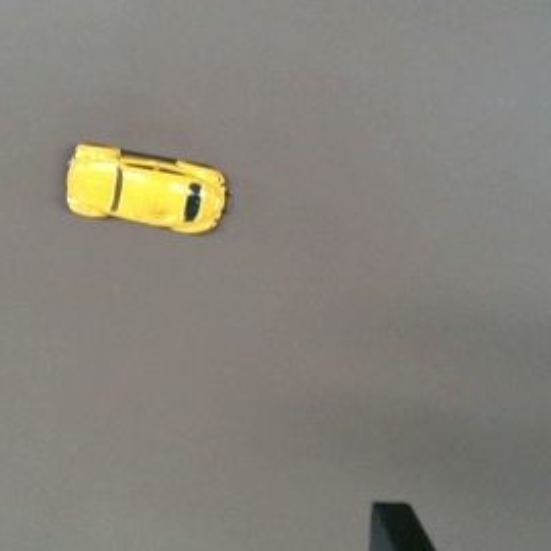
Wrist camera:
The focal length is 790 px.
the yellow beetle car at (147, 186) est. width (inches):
1.7
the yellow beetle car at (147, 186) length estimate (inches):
4.3
